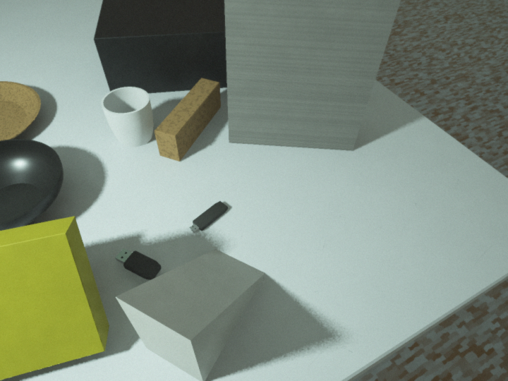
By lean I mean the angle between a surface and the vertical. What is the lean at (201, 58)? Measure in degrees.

0 deg

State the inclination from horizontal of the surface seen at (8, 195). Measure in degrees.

0 deg

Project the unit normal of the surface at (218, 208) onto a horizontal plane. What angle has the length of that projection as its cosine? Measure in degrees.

89 deg

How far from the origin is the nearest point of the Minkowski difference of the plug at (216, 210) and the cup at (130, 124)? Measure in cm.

13.0cm

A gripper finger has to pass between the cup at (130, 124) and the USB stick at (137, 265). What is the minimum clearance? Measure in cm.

14.5cm

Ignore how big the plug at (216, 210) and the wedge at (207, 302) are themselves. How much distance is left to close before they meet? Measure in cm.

2.5cm

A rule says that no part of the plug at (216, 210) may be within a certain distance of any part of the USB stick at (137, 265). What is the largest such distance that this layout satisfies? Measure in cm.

4.7cm

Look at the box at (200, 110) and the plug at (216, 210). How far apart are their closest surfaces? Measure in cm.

8.0cm

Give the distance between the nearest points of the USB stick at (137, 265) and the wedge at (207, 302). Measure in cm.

3.2cm

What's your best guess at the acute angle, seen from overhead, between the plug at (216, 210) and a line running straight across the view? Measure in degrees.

48 deg

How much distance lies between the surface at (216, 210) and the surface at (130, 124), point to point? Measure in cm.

14.3cm

